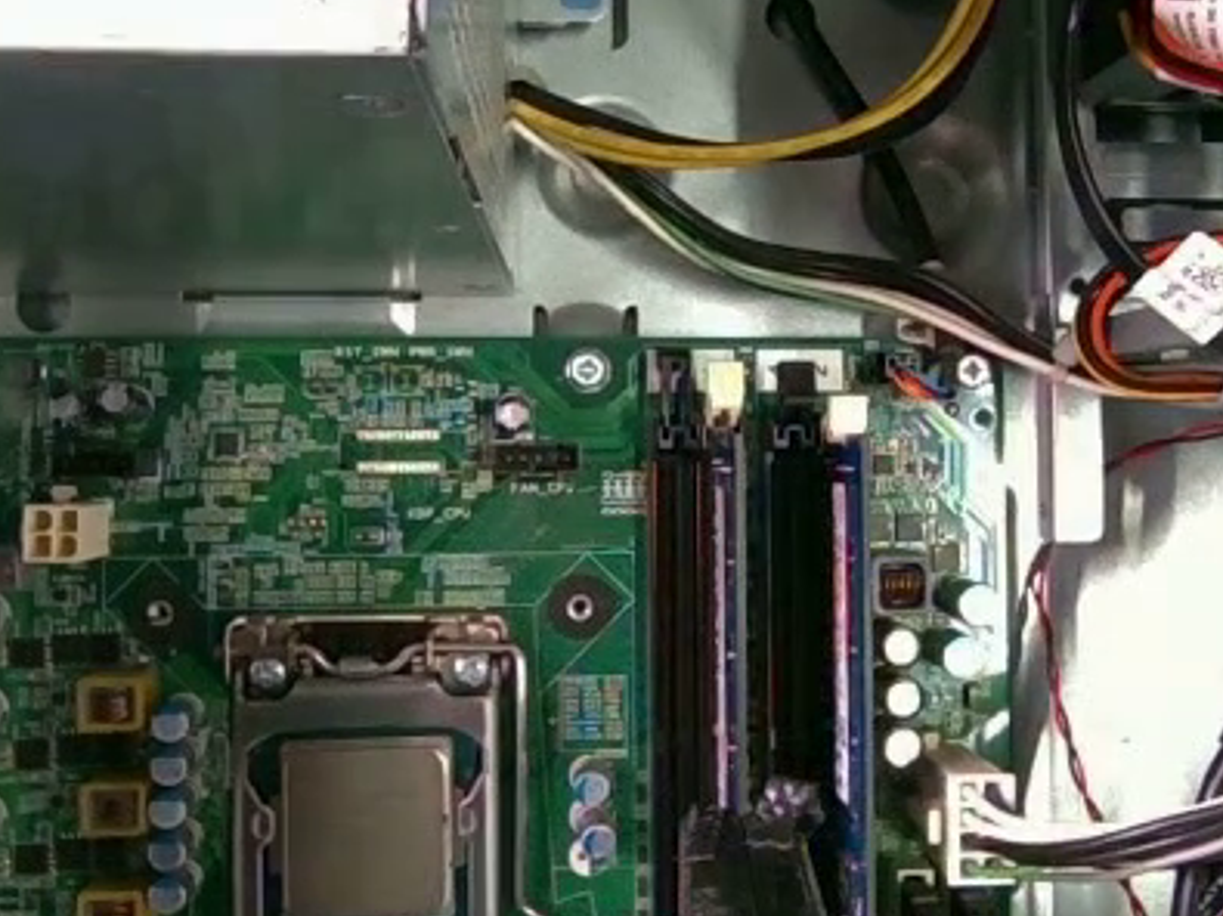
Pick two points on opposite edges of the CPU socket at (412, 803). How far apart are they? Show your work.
Physical size ≈ 4.9 cm
Opposite edges: (237, 809), (519, 800)
Size in pixels = √((519 − 237)² + (809 − 800)²) = 282 px
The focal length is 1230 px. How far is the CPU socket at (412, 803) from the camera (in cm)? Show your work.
Depth = focal length × physical size / size in pixels = 1230 × 4.9 / 282 = 21.4 cm
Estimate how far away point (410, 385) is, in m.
0.226
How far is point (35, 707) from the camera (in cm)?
21.8
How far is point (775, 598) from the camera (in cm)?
22.1
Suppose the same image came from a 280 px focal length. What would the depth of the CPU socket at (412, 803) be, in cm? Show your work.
Depth = focal length × physical size / size in pixels = 280 × 4.9 / 282 = 4.9 cm
